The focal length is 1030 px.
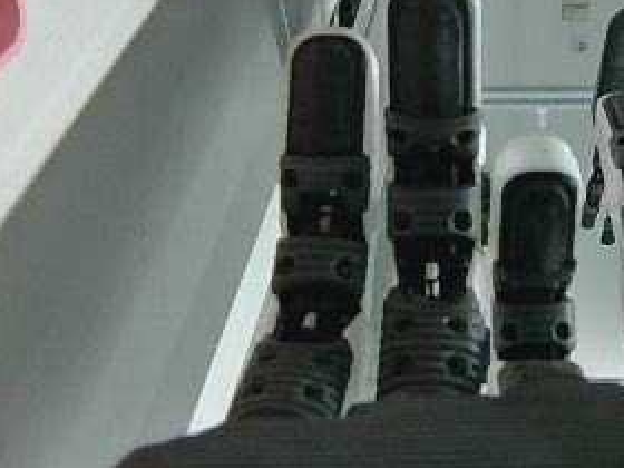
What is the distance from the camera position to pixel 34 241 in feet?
2.19

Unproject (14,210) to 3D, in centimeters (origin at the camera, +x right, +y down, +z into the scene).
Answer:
(-17.3, -1.5, 64.0)

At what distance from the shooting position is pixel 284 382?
17.6 cm

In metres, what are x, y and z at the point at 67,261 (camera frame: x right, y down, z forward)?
(-0.158, 0.017, 0.715)

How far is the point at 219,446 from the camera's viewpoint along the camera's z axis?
0.304ft

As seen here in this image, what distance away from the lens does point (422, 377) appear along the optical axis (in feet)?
0.59

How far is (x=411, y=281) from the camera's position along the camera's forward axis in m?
0.20

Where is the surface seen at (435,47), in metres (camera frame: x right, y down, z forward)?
(0.023, -0.035, 0.192)

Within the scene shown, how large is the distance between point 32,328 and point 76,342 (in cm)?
6.5

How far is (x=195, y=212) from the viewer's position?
3.161ft

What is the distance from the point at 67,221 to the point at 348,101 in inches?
21.12

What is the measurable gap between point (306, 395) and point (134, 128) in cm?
66.2

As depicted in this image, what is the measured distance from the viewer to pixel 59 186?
69.1 cm

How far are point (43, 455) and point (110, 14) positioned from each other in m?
0.30

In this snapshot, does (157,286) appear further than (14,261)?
Yes

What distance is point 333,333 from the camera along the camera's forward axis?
0.626 feet

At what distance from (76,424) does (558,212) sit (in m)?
0.59

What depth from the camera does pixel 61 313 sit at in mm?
710

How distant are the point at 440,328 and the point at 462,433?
9.5cm
